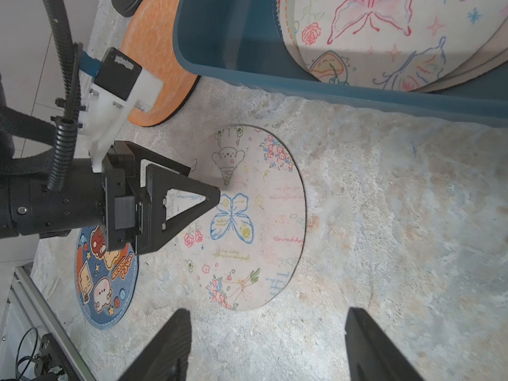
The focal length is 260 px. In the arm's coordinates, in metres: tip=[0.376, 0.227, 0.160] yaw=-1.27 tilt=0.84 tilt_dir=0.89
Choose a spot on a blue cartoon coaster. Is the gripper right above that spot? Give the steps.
Blue cartoon coaster: pixel (106, 270)
Going straight down, the gripper lands at: (362, 268)
Offset right in the image ≈ -0.389 m
Offset up in the image ≈ -0.033 m
Image right, in the arm's axes = (cos(yaw), sin(yaw)) = (cos(-1.27), sin(-1.27)) = (0.296, -0.955)
Image up, in the arm's axes = (-sin(yaw), cos(yaw)) = (0.955, 0.296)
Move = offset right × image right + offset up × image up = -0.389 × (0.296, -0.955) + (-0.033) × (0.955, 0.296) = (-0.147, 0.362) m
Target = tip + move = (0.376, 0.227) + (-0.147, 0.362) = (0.229, 0.589) m
Distance to move = √((-0.147)² + 0.362²) = 0.391 m
Lined up (within 0.02 m)? 0.391 ≥ 0.02, so no
